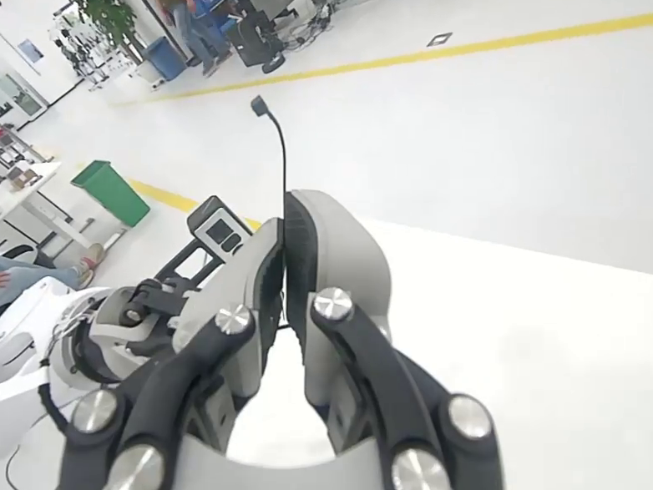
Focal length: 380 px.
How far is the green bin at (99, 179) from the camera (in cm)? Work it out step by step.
Actual size ~ 49.6 cm
Opposite edges: (86, 167), (139, 221)
Size in the image = sqrt((139 - 86)**2 + (221 - 167)**2) = 76 px
Depth = focal length * actual size / size in the image = 380 * 49.6 / 76 = 248.0 cm
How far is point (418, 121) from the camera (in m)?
1.86
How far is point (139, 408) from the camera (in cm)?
6.5
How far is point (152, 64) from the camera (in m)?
4.97
